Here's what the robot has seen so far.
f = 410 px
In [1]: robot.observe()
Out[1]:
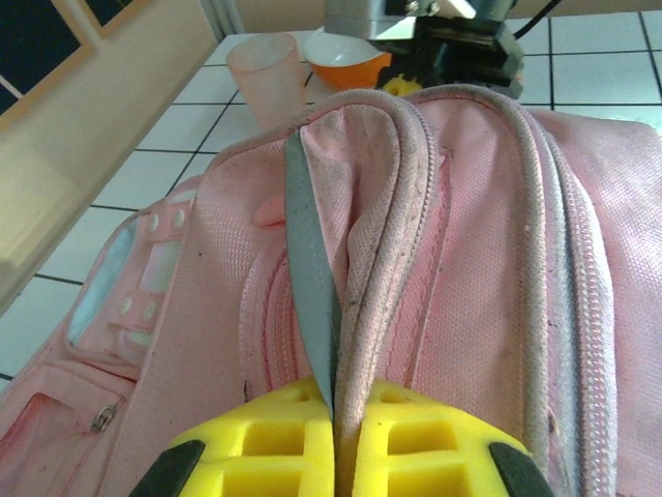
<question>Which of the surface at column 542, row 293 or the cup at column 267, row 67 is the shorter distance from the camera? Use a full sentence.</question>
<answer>In the depth comparison of the surface at column 542, row 293 and the cup at column 267, row 67, the closer one is the surface at column 542, row 293.</answer>
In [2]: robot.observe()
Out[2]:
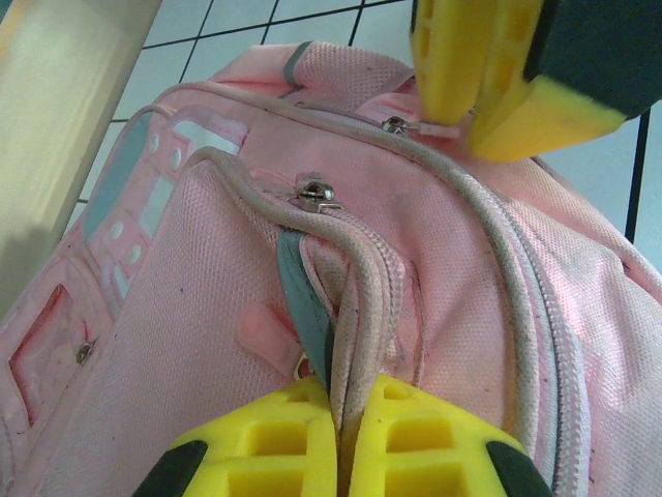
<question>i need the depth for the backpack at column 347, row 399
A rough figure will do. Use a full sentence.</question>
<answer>From where the picture was taken, the backpack at column 347, row 399 is about 0.08 meters away.</answer>
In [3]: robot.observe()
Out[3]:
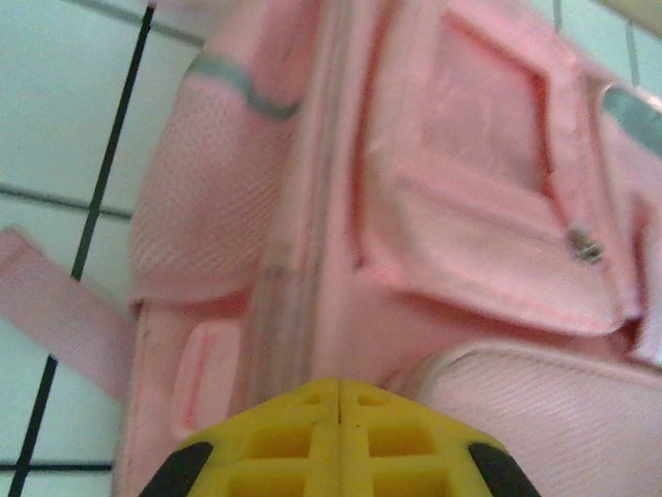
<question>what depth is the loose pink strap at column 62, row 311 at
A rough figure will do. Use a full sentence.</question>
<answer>The loose pink strap at column 62, row 311 is at a depth of 0.16 meters.</answer>
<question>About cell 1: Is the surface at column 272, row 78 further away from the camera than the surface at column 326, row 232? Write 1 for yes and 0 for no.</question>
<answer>1</answer>
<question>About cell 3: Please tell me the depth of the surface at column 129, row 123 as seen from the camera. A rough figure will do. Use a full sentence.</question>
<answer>Looking through the camera, the surface at column 129, row 123 is about 0.19 meters away.</answer>
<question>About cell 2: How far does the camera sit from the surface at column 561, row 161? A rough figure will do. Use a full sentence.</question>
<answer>The z-distance from the camera to the surface at column 561, row 161 is 0.23 meters.</answer>
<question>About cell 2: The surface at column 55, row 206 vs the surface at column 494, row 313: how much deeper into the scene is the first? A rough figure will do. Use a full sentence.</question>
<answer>The surface at column 55, row 206 is farther from the camera than the surface at column 494, row 313 by 0.36 meters.</answer>
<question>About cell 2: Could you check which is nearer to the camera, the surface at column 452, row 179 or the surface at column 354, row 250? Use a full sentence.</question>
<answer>In the depth comparison of the surface at column 452, row 179 and the surface at column 354, row 250, the closer one is the surface at column 354, row 250.</answer>
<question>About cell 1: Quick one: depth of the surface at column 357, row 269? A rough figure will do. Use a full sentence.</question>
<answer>Seen from the camera, the surface at column 357, row 269 lies at a depth of 0.09 meters.</answer>
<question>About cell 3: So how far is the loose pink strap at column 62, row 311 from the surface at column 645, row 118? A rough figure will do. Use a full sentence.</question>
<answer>The straight-line distance between the loose pink strap at column 62, row 311 and the surface at column 645, row 118 is 0.30 meters.</answer>
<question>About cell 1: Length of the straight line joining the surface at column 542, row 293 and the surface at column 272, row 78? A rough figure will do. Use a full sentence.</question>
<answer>Measured point to point, the surface at column 542, row 293 and the surface at column 272, row 78 are 0.38 meters apart.</answer>
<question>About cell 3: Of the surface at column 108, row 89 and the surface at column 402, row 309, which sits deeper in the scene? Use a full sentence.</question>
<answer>As for the surface at column 108, row 89 and the surface at column 402, row 309, the farther away is the surface at column 108, row 89.</answer>
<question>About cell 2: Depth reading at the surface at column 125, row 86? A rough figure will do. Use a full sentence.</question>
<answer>The camera sees the surface at column 125, row 86 at a depth of 0.48 meters.</answer>
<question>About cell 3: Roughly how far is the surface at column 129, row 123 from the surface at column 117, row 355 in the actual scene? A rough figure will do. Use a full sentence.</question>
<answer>From the surface at column 129, row 123 to the surface at column 117, row 355 it is 0.10 meters.</answer>
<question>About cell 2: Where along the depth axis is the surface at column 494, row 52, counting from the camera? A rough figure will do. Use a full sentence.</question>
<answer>In camera coordinates, the surface at column 494, row 52 has a depth of 0.11 meters.</answer>
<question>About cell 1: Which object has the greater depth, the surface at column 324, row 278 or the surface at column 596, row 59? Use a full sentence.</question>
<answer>Checking the surface at column 324, row 278 against the surface at column 596, row 59, the farther from the camera turns out to be the surface at column 596, row 59.</answer>
